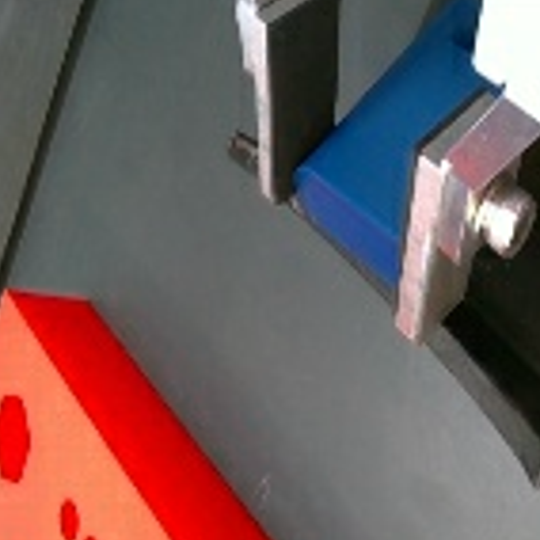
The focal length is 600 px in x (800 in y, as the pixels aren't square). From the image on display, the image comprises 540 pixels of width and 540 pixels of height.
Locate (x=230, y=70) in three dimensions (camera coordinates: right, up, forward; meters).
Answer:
(-0.019, 0.073, 0.303)

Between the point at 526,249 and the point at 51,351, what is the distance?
221 mm

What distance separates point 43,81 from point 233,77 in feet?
0.469

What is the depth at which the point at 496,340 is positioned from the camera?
0.628ft

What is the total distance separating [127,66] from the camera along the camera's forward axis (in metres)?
0.353

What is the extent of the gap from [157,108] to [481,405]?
236 millimetres

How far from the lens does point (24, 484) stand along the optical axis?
0.298m

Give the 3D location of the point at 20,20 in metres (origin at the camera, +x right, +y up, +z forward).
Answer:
(-0.144, 0.108, 0.372)

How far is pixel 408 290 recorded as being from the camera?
12.8 centimetres

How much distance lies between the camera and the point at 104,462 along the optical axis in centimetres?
26.1

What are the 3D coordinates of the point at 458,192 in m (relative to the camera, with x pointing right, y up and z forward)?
(0.034, 0.011, 0.108)

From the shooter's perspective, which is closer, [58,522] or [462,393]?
[462,393]

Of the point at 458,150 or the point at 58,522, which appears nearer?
the point at 458,150

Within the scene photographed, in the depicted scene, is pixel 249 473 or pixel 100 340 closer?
pixel 249 473

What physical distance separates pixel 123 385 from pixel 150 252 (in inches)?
2.22

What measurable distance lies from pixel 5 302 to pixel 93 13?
0.143 m

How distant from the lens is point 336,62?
0.155 metres

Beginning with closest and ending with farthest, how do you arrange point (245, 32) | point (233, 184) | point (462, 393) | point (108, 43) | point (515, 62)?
point (515, 62), point (245, 32), point (462, 393), point (233, 184), point (108, 43)

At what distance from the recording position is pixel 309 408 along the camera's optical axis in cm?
25.6

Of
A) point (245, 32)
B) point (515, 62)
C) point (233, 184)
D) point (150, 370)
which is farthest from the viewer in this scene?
point (150, 370)

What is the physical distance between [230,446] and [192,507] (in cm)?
3.4

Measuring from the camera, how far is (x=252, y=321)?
0.281 m

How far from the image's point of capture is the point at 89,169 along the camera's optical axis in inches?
14.54
